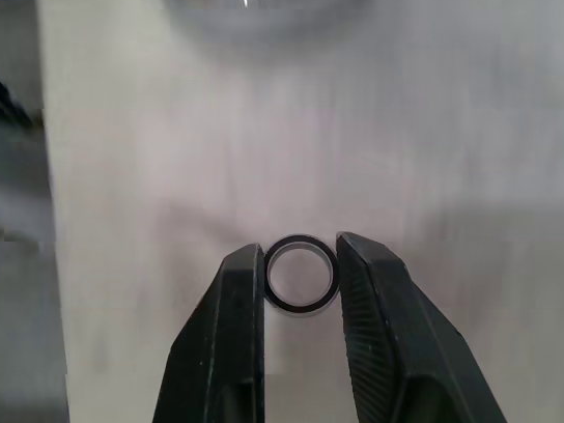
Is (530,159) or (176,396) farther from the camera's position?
(530,159)

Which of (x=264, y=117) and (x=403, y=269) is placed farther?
(x=264, y=117)

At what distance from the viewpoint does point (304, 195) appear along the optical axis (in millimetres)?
142

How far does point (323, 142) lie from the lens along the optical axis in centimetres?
15.5

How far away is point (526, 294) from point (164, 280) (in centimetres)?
11.0

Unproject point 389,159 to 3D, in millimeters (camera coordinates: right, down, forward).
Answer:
(38, -19, 148)

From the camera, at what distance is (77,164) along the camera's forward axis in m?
0.158

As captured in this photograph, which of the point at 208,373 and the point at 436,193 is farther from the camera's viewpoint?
the point at 436,193

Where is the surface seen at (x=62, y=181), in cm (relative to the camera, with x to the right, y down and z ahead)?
(-8.4, -1.1, 15.5)

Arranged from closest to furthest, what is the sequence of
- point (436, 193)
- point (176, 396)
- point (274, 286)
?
1. point (176, 396)
2. point (274, 286)
3. point (436, 193)

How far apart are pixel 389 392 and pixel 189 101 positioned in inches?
5.55

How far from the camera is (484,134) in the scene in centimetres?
15.0

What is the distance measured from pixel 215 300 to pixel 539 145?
131 mm

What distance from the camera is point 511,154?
5.71 inches

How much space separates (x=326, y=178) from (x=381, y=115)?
0.117ft

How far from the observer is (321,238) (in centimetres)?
13.0

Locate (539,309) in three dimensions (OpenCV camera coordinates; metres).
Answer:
(0.074, 0.028, 0.119)

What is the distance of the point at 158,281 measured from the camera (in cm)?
13.2

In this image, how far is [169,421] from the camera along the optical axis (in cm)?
5.6

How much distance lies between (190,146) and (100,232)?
4.6 centimetres

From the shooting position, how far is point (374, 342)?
6.9 centimetres

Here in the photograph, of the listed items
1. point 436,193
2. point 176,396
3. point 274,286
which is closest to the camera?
point 176,396
